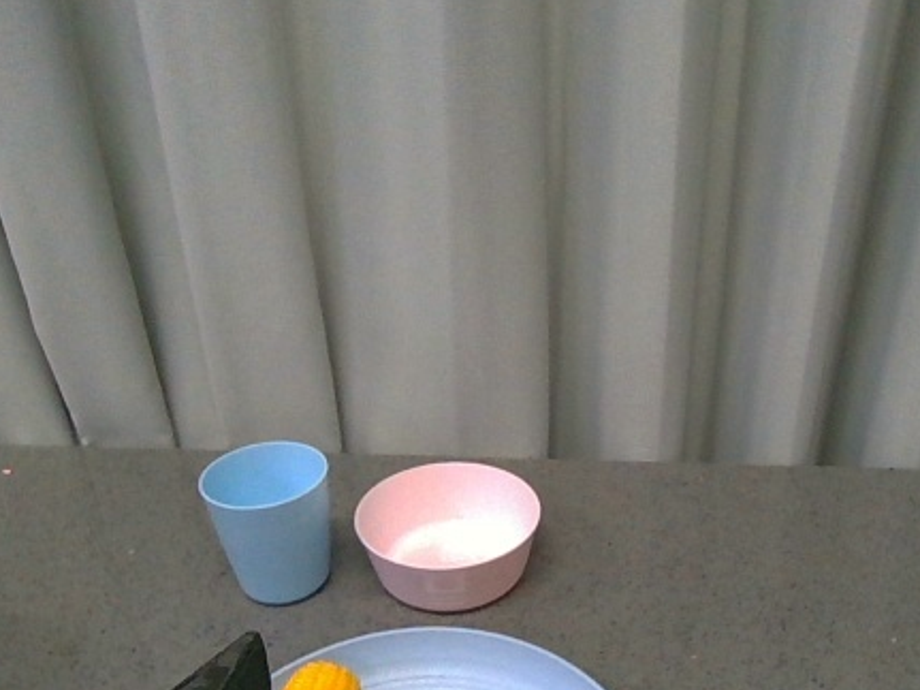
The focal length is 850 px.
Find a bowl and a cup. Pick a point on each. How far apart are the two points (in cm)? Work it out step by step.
Bowl: pixel (442, 528), depth ≈ 59.5 cm
Cup: pixel (282, 526), depth ≈ 50.0 cm
Offset in the image plane ≈ 8.5 cm
Depth offset = 59.5 - 50.0 = 9.5 cm
Distance = sqrt(offset in the image plane^2 + depth offset^2) = sqrt(8.5^2 + 9.5^2) = 12.7 cm
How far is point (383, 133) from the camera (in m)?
0.574
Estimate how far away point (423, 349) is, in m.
0.652
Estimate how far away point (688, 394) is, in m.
0.684
